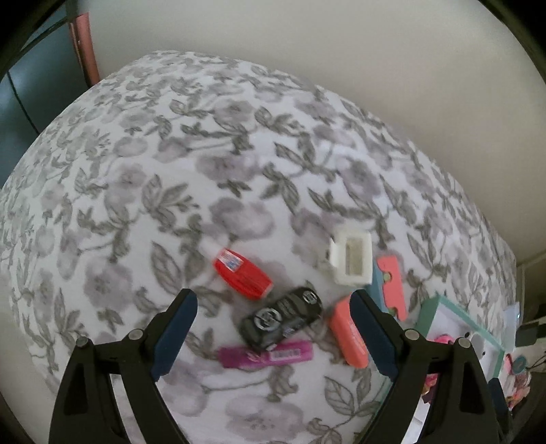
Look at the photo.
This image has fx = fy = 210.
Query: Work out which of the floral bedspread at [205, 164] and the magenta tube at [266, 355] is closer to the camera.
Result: the magenta tube
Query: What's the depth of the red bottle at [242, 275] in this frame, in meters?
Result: 0.17 meters
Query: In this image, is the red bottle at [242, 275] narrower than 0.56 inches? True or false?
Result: false
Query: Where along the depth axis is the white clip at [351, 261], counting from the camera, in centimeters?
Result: 18 centimeters
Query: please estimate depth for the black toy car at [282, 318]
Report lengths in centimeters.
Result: 15 centimeters
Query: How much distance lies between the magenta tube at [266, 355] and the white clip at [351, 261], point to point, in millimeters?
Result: 114 millimeters
